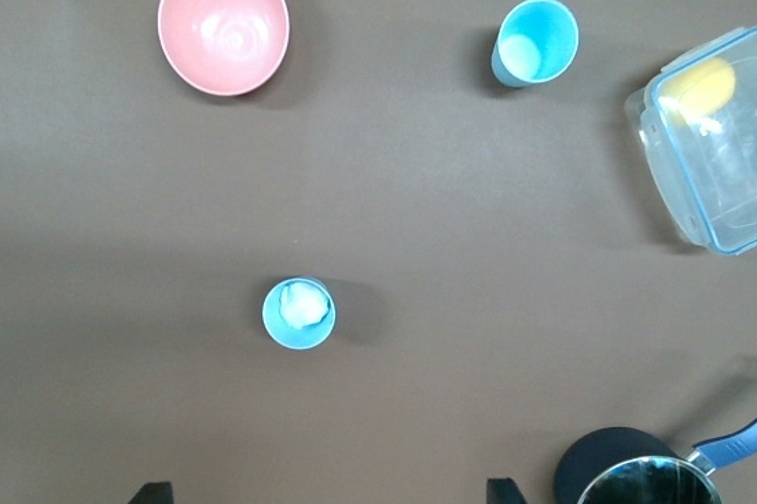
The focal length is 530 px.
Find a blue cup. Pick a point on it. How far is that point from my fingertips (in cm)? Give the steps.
Where the fingertips would meet: at (332, 486), depth ≈ 16.4 cm
Blue cup: at (536, 44), depth ≈ 57.5 cm
Ahead = object depth - fingertip depth = 57.5 - 16.4 = 41.1 cm
Right of the fingertips ≈ 19.5 cm
Down from the fingertips ≈ -33.1 cm
Total distance = sqrt(ahead^2 + right^2 + down^2) = sqrt(41.1^2 + 19.5^2 + (-33.1)^2) = 56.3 cm
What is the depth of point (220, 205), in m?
0.629
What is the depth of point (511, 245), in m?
0.629
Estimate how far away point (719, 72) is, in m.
0.530
